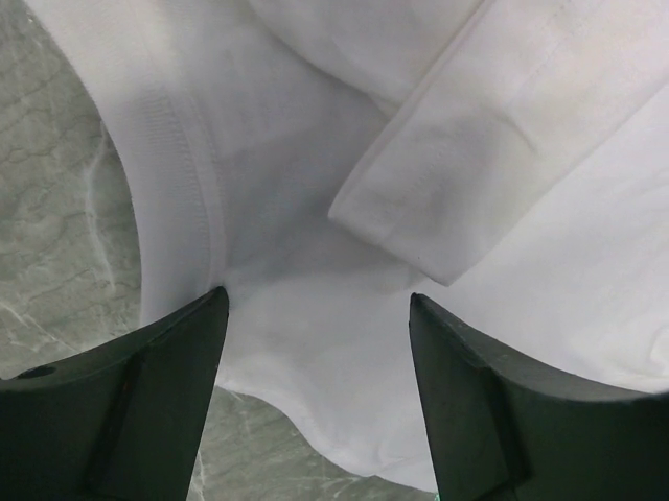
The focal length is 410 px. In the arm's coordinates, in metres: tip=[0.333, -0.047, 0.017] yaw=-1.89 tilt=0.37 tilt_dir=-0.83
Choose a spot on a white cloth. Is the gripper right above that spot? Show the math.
White cloth: at (240, 140)
Spot straight below the gripper: (313, 287)
Error right in the image ≈ -0.021 m
Error up in the image ≈ 0.060 m
Image right, in the arm's axes = (cos(yaw), sin(yaw)) = (cos(-1.89), sin(-1.89)) = (-0.314, -0.949)
Image up, in the arm's axes = (-sin(yaw), cos(yaw)) = (0.949, -0.314)
Move = error right * image right + error up * image up = -0.021 * (-0.314, -0.949) + 0.060 * (0.949, -0.314) = (0.064, 0.001) m
Goal = tip + move = (0.333, -0.047) + (0.064, 0.001) = (0.397, -0.046) m
Length of the move = sqrt(0.064^2 + 0.001^2) = 0.064 m
Lined up (within 0.02 m)? 0.064 >= 0.02, so no
